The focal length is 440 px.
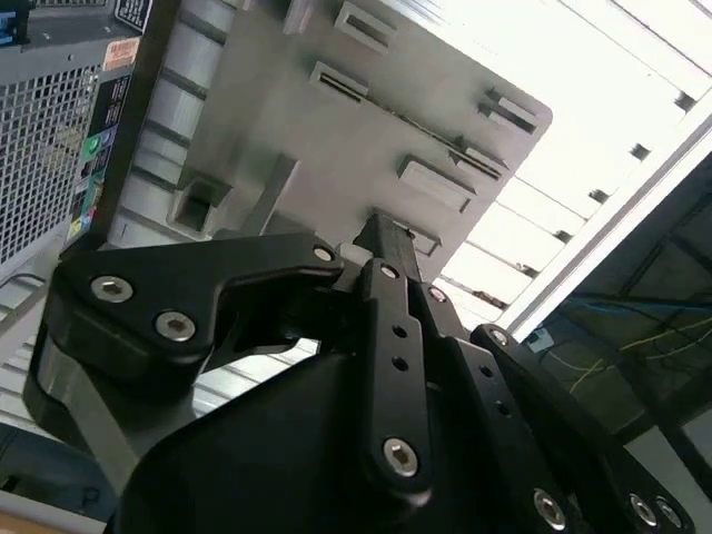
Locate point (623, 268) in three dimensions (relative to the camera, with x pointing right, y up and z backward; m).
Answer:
(0.750, -0.014, -1.217)

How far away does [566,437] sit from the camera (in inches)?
3.76

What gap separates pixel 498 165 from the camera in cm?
29.7

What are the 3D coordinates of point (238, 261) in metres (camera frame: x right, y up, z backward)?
(-0.026, 0.000, -0.098)

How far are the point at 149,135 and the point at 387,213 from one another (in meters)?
0.185

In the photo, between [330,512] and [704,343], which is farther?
[704,343]

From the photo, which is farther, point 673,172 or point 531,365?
point 673,172

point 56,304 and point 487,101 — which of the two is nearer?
point 56,304

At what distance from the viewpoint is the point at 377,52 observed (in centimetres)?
28.1

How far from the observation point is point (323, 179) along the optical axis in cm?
32.7

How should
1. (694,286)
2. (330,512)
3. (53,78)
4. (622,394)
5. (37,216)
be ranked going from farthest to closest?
(622,394), (694,286), (37,216), (53,78), (330,512)

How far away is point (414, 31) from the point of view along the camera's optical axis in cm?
27.5

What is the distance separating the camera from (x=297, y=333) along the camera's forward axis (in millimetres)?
114

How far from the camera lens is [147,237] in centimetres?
36.5

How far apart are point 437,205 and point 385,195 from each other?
0.040 meters

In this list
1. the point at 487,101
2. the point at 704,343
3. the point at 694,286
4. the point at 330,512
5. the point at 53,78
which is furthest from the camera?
the point at 704,343

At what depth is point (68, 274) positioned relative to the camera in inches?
2.89

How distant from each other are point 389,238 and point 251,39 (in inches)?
7.84

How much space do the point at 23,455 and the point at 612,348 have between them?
2331 millimetres

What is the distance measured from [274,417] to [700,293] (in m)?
1.551

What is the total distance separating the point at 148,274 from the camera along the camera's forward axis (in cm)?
8.2

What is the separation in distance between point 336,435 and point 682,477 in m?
1.846

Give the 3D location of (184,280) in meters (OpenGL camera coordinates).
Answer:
(-0.033, -0.003, -0.085)
